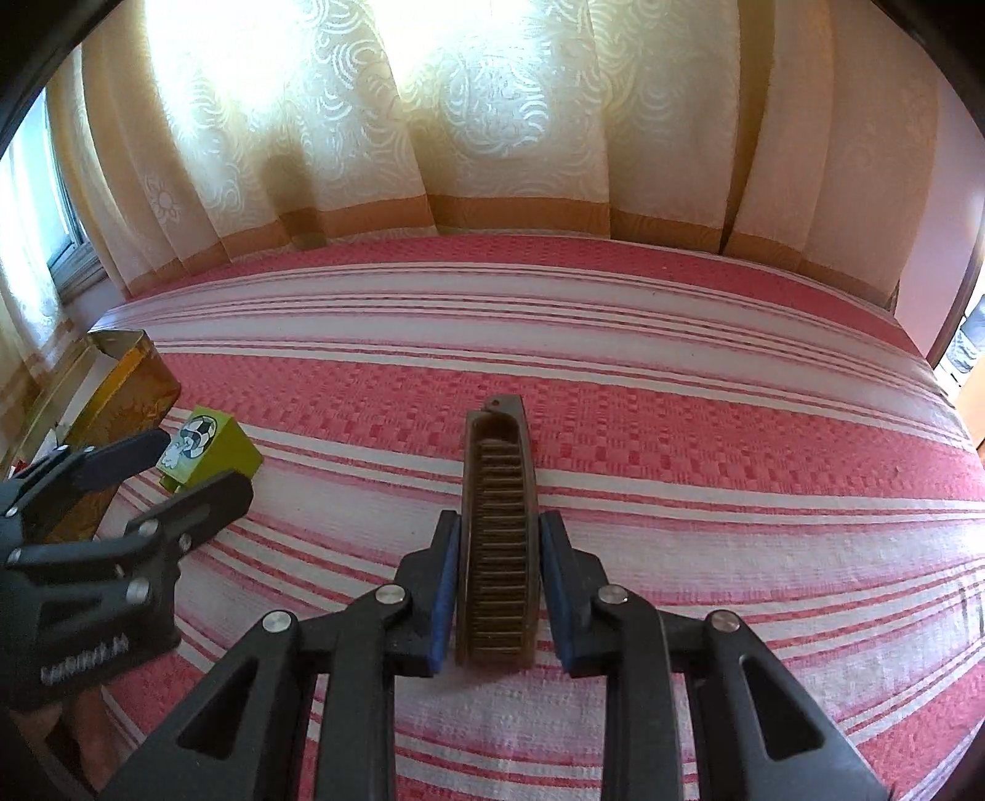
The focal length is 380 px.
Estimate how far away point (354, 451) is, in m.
0.154
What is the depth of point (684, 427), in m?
0.153
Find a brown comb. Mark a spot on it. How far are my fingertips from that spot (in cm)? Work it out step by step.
Where the fingertips would meet: at (500, 528), depth ≈ 12.9 cm
Brown comb: at (500, 530), depth ≈ 11.5 cm
Ahead = object depth − fingertip depth = 11.5 − 12.9 = -1.4 cm
Right of the fingertips ≈ 0.0 cm
Down from the fingertips ≈ -0.3 cm
Straight-line distance = √(ahead² + right² + down²) = √((-1.4)² + 0.0² + (-0.3)²) = 1.4 cm
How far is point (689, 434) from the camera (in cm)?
15.1
